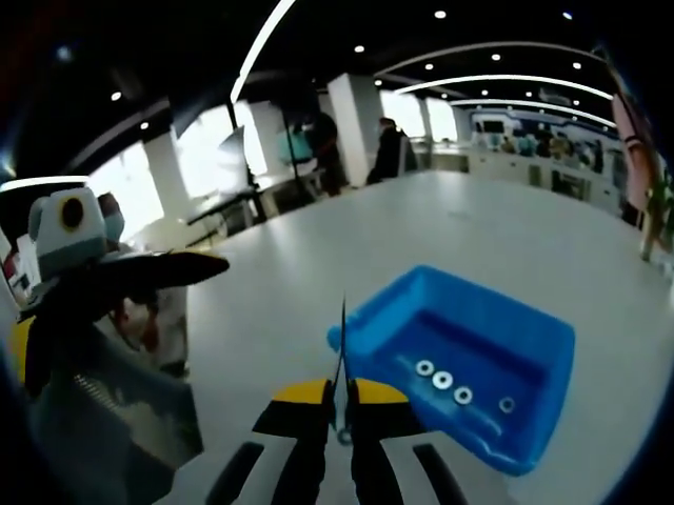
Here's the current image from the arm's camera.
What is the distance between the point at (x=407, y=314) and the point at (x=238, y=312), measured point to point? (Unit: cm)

Roughly 23.0 cm in a straight line.

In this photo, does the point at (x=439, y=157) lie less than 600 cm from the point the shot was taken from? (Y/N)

Y

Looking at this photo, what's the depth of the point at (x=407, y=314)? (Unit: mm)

Maybe 210 mm.

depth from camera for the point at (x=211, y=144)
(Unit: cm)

Around 288.0 cm.

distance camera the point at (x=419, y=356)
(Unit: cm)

About 18.1 cm from the camera.

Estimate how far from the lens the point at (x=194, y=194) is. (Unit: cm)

Around 307.2 cm.

